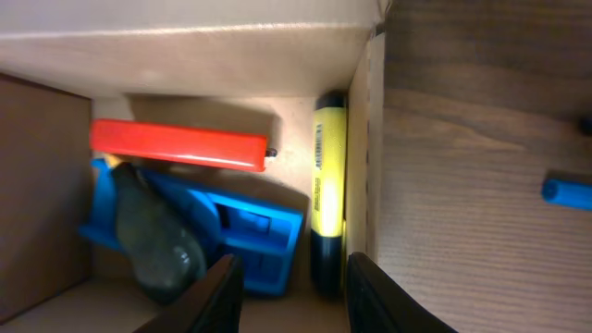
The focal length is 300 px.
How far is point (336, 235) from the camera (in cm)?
17.7
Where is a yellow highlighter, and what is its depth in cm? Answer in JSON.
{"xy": [327, 228], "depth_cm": 17.8}
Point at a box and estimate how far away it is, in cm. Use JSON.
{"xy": [227, 65], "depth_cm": 14.2}
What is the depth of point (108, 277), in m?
0.21
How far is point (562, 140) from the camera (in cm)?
18.6
